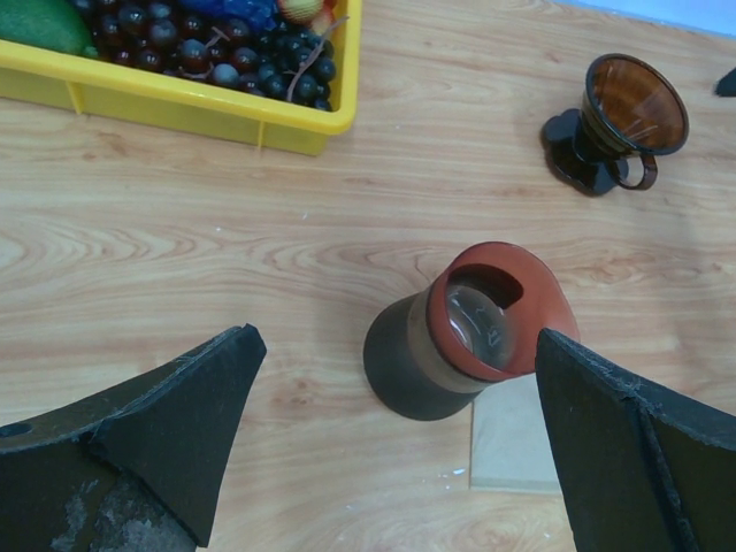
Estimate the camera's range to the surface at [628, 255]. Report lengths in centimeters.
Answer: ~45.7 centimeters
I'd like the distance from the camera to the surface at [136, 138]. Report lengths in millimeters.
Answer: ~376 millimeters
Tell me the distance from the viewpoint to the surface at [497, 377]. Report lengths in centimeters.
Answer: ~25.2 centimeters
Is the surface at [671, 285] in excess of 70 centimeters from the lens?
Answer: No
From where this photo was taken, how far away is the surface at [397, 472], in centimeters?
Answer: ~33.4 centimeters
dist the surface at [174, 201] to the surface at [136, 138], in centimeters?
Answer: ~5.8 centimeters
